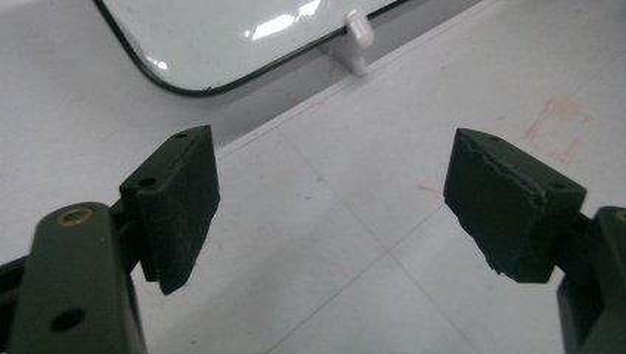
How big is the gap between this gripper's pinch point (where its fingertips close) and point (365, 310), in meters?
0.072

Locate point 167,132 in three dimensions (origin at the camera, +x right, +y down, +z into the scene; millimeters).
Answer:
(-85, -26, 186)

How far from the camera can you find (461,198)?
9.7 cm

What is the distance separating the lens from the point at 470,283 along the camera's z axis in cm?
14.6

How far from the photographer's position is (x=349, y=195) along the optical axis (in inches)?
6.57

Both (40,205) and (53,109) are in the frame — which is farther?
(53,109)

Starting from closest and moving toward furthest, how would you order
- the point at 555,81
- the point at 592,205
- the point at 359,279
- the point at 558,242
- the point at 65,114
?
the point at 558,242, the point at 359,279, the point at 592,205, the point at 65,114, the point at 555,81

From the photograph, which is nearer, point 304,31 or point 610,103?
point 304,31

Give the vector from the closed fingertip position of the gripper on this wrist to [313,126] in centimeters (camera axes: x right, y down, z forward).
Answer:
(-0.4, -2.5, 8.1)

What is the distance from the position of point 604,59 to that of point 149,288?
12.48 inches

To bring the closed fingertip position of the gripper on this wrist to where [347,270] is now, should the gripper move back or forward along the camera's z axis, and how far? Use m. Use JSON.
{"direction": "forward", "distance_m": 0.040}

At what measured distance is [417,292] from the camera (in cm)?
14.4

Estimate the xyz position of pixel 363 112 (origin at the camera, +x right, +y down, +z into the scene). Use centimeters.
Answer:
(3.1, -3.9, 19.4)

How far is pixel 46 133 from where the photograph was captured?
183 millimetres

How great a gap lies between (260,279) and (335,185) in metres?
0.061

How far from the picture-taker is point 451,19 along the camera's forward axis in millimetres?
242

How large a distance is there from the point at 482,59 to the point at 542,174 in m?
0.177

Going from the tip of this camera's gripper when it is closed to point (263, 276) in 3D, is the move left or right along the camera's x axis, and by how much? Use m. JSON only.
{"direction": "left", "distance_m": 0.027}

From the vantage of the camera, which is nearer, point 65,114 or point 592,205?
point 592,205

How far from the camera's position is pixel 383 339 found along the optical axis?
0.134 metres

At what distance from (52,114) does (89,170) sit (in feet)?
0.172

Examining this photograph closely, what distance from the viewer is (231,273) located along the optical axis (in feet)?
0.478

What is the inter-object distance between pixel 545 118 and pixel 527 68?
44 millimetres

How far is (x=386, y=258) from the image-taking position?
0.151 m

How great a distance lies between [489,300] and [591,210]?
0.261 ft

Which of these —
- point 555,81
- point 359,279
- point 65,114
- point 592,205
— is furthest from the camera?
point 555,81

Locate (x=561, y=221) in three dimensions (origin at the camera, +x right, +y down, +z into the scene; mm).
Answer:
(56, 10, 72)
